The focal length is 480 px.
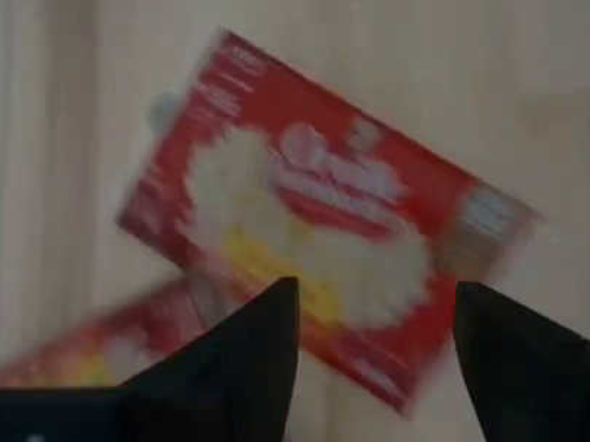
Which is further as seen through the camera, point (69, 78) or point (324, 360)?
point (69, 78)

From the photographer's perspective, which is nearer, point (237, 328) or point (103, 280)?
point (237, 328)

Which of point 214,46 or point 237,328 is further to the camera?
point 214,46

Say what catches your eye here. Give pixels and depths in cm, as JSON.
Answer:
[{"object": "packet", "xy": [324, 217], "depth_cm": 21.3}]

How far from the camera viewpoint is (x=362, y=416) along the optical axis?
20.2 cm

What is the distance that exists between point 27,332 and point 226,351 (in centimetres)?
19.7

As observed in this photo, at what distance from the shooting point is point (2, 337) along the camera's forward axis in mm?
231

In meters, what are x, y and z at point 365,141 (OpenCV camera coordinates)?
(0.032, -0.036, 0.214)

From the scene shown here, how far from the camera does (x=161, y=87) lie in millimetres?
233

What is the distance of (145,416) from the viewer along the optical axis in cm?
3.8

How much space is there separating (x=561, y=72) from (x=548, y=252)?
0.272 feet

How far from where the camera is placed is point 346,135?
0.708ft

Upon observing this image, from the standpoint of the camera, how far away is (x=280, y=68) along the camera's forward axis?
224 millimetres

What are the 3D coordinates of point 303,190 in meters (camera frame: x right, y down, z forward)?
(0.005, -0.014, 0.216)

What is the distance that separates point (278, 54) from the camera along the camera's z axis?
0.742 ft

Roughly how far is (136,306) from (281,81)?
0.392ft

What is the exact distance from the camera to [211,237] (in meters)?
0.219
